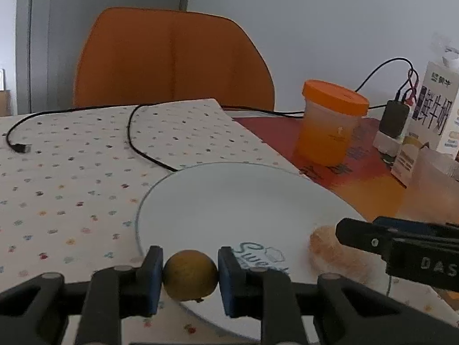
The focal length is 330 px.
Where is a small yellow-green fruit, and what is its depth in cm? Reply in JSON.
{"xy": [189, 275], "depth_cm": 12.8}
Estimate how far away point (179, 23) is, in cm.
73.3
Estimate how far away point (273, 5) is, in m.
1.086
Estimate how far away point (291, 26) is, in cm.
103.6
